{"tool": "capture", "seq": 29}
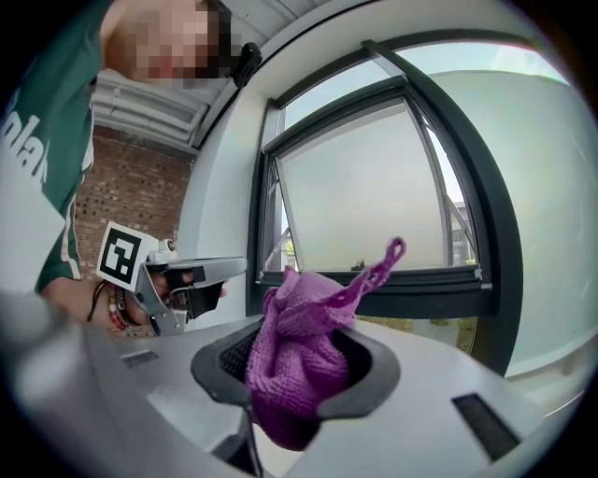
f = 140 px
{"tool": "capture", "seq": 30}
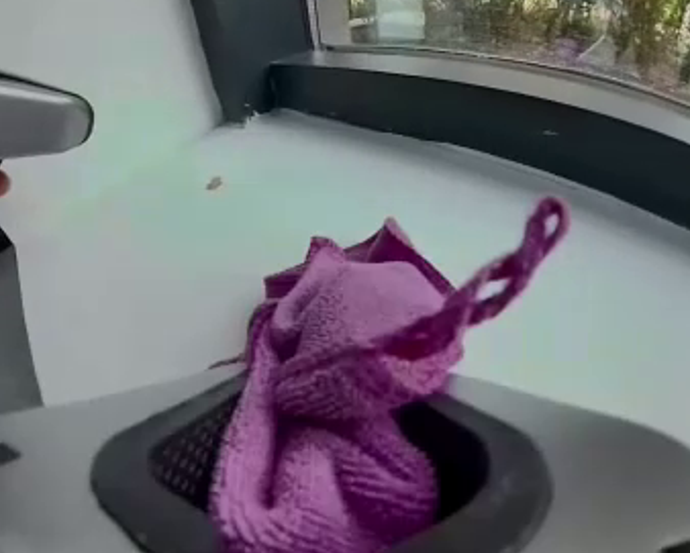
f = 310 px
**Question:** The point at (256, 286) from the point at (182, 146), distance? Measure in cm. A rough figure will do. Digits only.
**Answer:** 22

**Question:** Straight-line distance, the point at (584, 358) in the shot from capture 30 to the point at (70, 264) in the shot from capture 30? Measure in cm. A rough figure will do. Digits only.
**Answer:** 30

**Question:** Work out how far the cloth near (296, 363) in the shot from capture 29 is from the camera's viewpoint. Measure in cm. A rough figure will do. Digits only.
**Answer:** 6

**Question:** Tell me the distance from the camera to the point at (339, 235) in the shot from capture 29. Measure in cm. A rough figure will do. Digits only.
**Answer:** 67

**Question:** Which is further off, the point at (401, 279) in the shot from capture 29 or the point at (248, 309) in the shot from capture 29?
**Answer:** point at (248, 309) in the shot from capture 29

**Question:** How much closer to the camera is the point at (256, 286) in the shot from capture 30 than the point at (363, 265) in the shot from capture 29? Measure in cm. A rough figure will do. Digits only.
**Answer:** 45

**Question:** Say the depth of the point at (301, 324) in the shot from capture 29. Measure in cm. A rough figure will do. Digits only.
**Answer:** 8

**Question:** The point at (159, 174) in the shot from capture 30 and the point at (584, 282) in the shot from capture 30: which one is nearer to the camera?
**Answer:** point at (584, 282) in the shot from capture 30

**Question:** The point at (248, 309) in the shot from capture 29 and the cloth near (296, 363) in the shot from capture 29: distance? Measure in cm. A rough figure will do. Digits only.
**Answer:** 65

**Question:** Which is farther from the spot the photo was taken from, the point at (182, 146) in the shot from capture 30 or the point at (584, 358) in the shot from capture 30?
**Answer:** point at (182, 146) in the shot from capture 30

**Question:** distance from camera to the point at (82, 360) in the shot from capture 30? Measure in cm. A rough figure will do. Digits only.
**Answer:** 13

